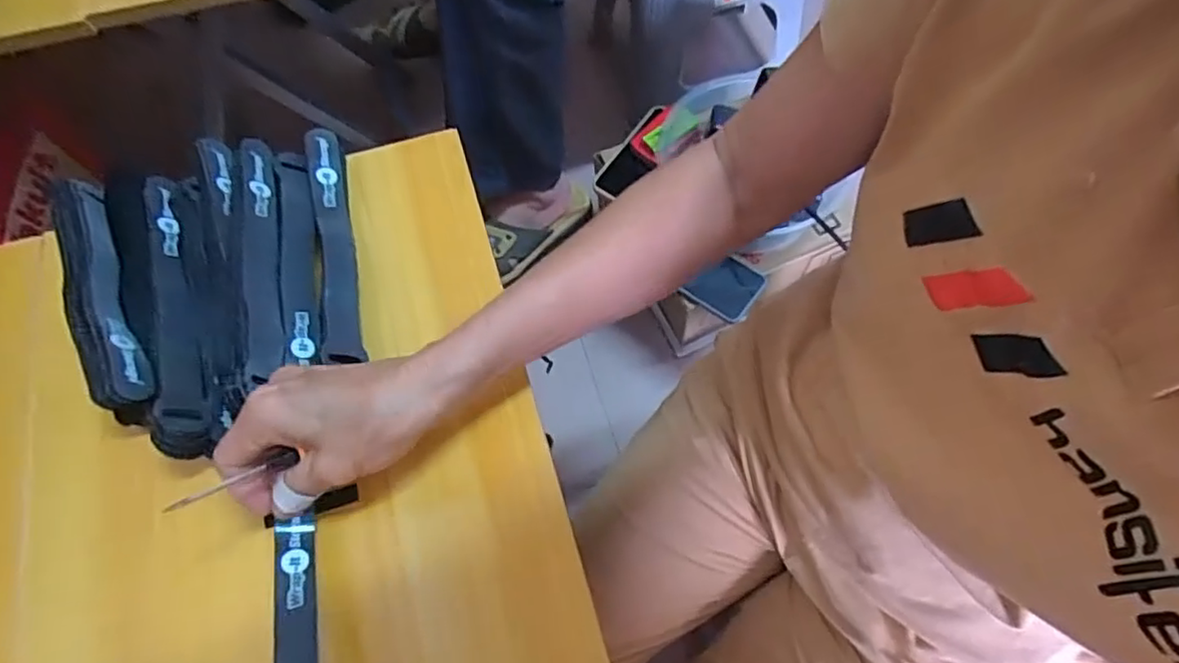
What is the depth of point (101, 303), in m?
0.375
